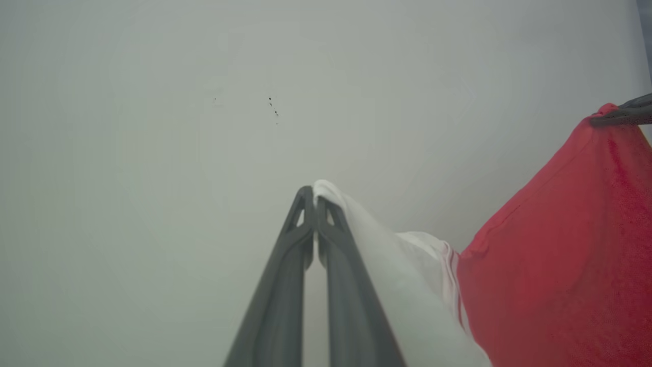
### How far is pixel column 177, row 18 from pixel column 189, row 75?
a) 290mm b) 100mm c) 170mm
b)

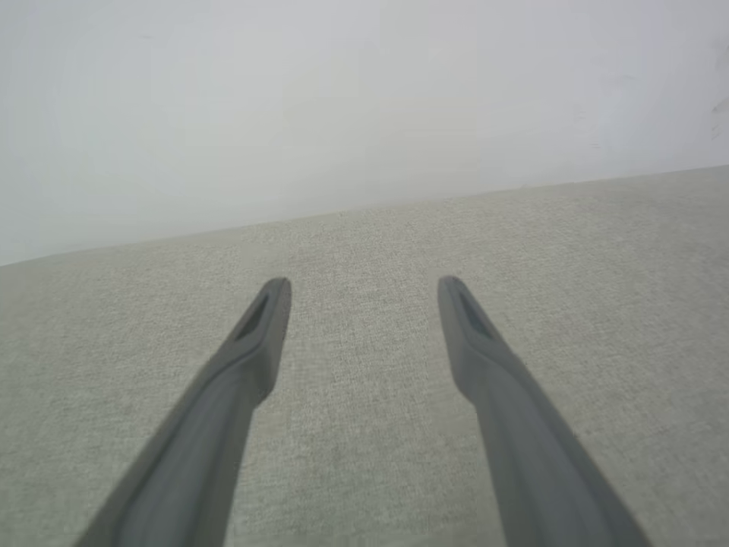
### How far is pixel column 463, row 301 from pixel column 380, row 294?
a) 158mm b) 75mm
a)

